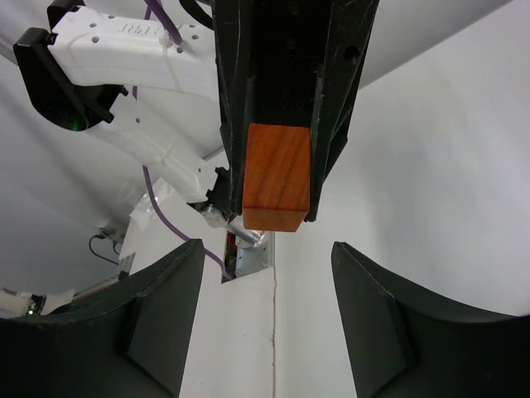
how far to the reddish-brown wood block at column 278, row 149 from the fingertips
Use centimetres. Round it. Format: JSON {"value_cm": 5}
